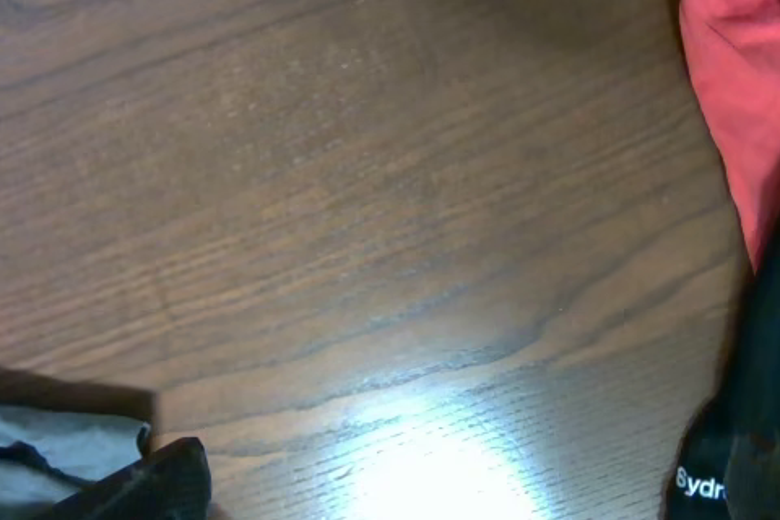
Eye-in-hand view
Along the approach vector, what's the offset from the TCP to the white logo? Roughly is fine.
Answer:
roughly 116 mm
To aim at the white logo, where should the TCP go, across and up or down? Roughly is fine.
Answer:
right 118 mm, down 121 mm
